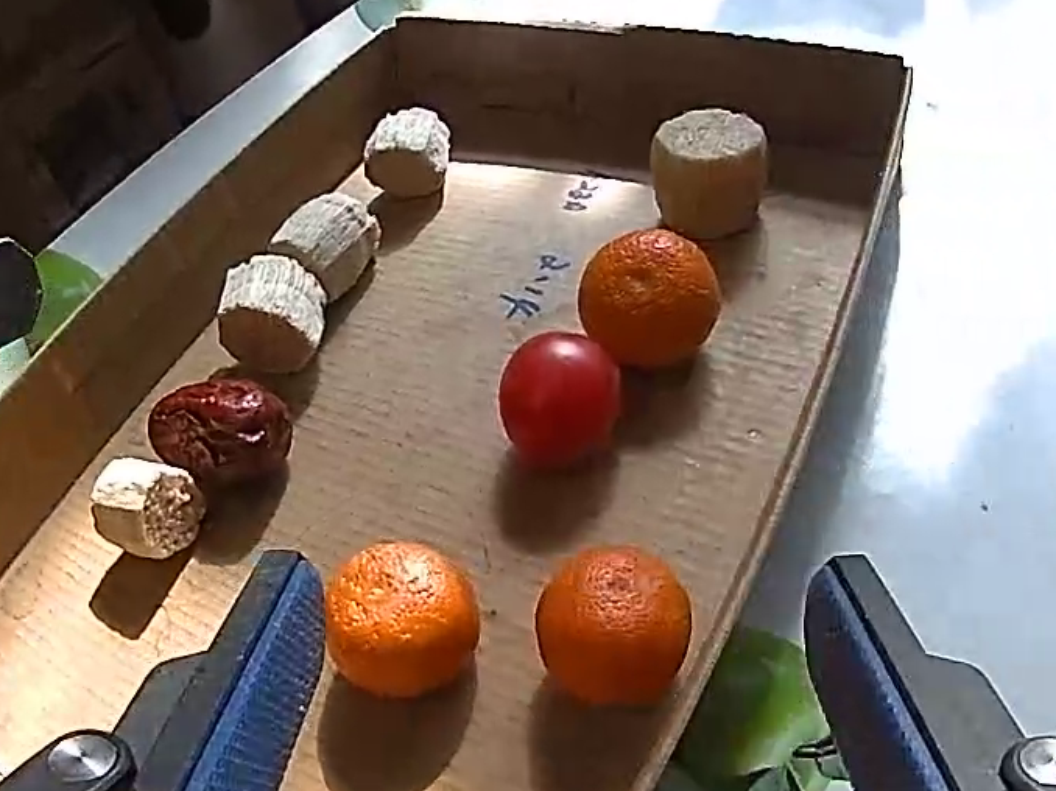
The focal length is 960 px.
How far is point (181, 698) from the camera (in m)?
0.087
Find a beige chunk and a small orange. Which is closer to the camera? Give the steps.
Beige chunk: at (709, 153), depth ≈ 26.8 cm
Small orange: at (397, 609), depth ≈ 18.3 cm
Depths: 18.3 < 26.8
Answer: small orange
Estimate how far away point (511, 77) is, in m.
0.349
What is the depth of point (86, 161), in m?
1.615
